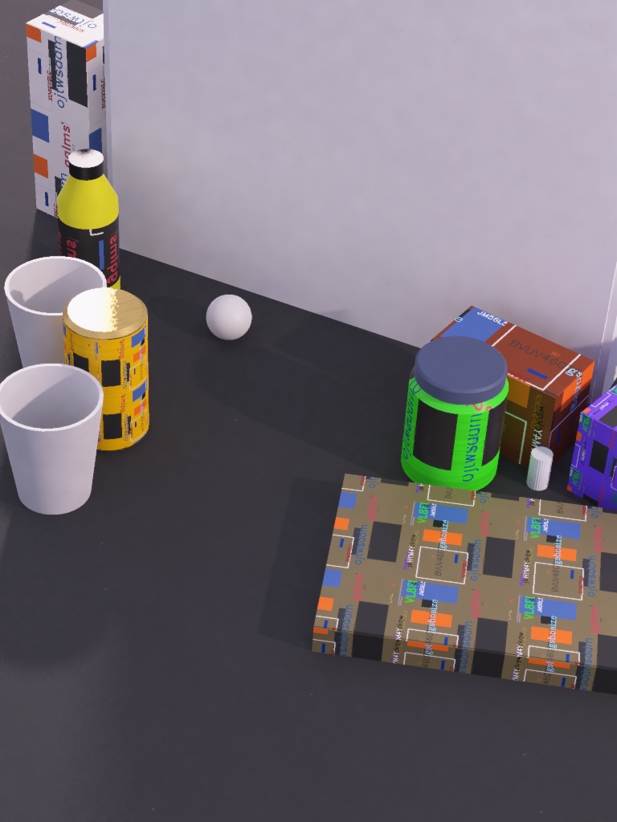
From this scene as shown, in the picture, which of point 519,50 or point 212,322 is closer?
point 519,50

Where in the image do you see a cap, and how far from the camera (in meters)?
[539, 468], 1.459 meters

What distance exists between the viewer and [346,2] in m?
1.446

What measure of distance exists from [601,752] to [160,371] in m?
0.523

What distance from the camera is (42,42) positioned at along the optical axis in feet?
5.347

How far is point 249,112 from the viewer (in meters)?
1.552

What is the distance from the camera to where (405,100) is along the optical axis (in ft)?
4.834

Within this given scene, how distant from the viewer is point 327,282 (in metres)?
1.619

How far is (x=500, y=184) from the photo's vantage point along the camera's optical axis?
1.477 m

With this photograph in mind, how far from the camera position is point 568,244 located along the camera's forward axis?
148.0 centimetres

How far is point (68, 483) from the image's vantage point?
140.5 centimetres

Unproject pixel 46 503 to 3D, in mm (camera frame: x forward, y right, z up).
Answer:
(1417, -203, -72)

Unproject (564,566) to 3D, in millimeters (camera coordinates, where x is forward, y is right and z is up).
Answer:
(1371, 191, -116)

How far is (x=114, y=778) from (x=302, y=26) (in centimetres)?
62.2

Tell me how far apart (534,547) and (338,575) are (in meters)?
0.153

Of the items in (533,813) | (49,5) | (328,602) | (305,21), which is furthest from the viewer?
(49,5)

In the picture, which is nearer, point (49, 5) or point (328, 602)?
point (328, 602)

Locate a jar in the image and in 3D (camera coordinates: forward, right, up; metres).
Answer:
(455, 413), at (1.404, 0.112, -0.002)

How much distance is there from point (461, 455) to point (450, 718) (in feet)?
0.765
